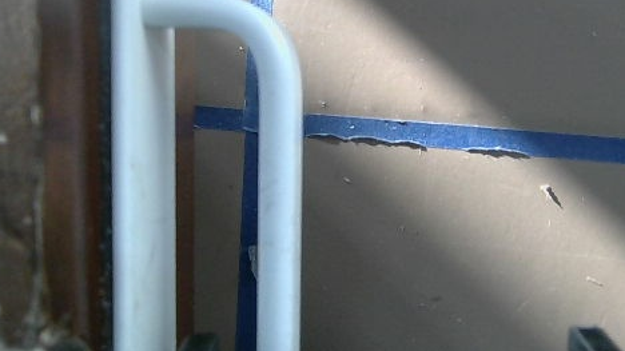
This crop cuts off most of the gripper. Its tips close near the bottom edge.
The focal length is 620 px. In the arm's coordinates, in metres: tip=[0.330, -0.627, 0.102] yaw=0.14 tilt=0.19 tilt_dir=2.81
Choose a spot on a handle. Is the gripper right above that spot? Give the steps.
Handle: pixel (277, 203)
Going straight down, the gripper lands at: (416, 258)
Gap right in the picture ≈ -0.017 m
Gap up in the picture ≈ 0.043 m
Picture right, in the arm's axes = (cos(yaw), sin(yaw)) = (cos(0.14), sin(0.14)) = (0.990, 0.140)
Picture up, in the arm's axes = (-sin(yaw), cos(yaw)) = (-0.140, 0.990)
Move = gap right · picture right + gap up · picture up = -0.017 · (0.990, 0.140) + 0.043 · (-0.140, 0.990) = (-0.023, 0.040) m
New position = tip + move = (0.330, -0.627) + (-0.023, 0.040) = (0.307, -0.587) m
Distance to move = √((-0.023)² + 0.040²) = 0.046 m
Lined up (within 0.02 m)? 0.046 ≥ 0.02, so no
